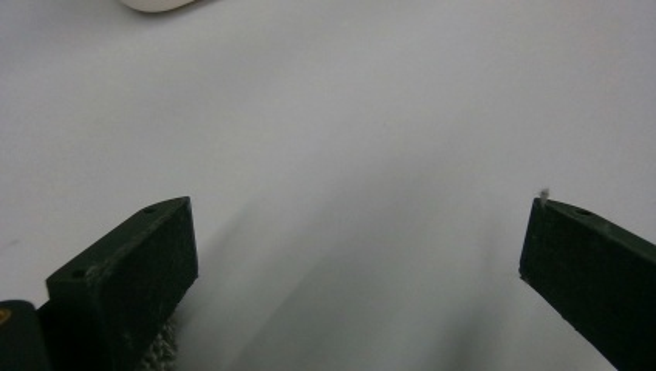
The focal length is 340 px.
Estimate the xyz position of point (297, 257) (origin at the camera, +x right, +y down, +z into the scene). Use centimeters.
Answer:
(-1.2, 2.8, 13.0)

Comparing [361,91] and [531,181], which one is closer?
[531,181]

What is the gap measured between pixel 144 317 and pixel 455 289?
0.10 m

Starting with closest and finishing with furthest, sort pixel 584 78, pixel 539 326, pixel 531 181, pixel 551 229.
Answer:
1. pixel 551 229
2. pixel 539 326
3. pixel 531 181
4. pixel 584 78

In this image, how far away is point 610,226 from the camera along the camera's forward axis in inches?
2.80

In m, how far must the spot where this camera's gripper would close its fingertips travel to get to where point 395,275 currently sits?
0.03

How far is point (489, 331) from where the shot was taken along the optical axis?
0.365 ft

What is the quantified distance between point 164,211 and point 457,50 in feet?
0.57

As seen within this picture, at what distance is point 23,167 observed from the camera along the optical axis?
0.544 feet

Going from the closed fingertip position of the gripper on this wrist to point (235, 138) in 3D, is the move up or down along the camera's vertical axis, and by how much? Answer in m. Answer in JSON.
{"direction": "up", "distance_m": 0.031}

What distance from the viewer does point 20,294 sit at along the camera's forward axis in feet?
0.43

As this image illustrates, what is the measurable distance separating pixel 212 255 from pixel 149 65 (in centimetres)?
13.5

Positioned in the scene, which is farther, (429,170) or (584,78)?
(584,78)

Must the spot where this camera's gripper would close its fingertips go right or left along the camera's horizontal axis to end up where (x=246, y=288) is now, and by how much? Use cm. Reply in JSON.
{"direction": "left", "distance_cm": 4.0}

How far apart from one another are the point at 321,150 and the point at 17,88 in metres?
0.19

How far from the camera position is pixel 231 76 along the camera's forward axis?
0.19 meters

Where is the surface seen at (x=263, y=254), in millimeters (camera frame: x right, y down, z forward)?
(-25, 27, 132)

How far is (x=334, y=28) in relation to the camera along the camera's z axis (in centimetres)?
20.5

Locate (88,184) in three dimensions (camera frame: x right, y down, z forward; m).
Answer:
(-0.113, -0.001, 0.157)

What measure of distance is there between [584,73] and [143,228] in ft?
0.67

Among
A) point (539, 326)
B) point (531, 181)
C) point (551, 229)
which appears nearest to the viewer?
point (551, 229)

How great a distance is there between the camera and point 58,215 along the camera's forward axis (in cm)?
14.9

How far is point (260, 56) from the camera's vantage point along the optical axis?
0.20 meters

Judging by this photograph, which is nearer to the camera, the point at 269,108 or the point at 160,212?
the point at 160,212

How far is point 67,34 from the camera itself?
0.738 feet

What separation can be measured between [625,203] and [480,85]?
8.0 cm

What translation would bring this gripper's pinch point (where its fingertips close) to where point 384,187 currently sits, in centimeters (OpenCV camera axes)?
(1.4, -0.7, 3.0)
